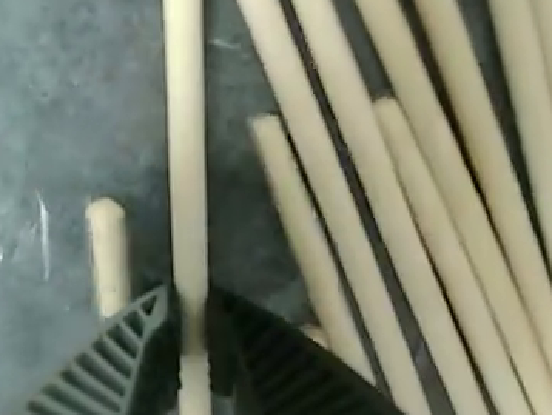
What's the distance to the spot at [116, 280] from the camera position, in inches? 4.7 inches.
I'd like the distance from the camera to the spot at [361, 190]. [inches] 4.8 inches.
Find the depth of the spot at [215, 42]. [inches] 4.3 inches.
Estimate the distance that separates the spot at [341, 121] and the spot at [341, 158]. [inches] 0.3 inches.
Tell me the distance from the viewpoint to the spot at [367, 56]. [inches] 4.5 inches.
